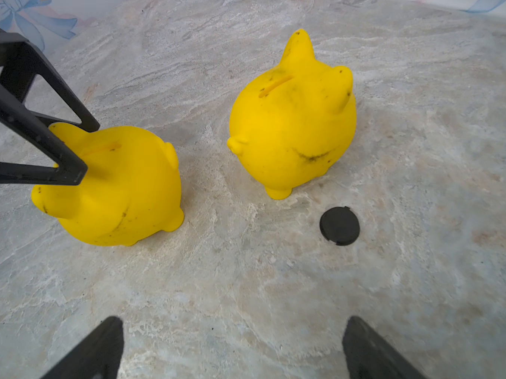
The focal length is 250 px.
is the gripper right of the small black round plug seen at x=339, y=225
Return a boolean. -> false
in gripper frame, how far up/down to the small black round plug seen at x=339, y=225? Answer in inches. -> down by 1.9
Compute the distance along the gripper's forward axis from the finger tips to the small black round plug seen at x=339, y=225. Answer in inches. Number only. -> 5.4
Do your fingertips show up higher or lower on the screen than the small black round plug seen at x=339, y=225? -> lower
